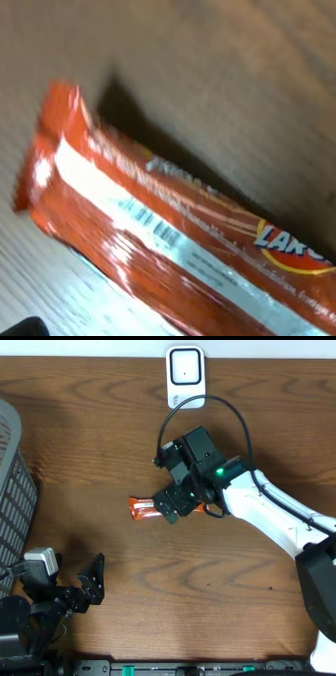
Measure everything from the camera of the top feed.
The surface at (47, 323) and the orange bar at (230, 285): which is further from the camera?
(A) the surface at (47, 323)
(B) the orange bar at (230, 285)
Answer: (A)
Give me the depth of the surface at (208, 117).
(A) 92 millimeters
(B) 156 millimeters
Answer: (B)
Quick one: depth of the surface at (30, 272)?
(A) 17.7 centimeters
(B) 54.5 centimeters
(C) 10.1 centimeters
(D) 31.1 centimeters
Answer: (A)
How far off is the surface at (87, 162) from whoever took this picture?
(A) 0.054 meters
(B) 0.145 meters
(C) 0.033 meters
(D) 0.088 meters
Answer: (B)
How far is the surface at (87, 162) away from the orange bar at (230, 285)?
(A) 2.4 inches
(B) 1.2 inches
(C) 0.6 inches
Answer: (A)
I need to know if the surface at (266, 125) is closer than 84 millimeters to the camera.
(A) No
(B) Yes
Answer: (A)
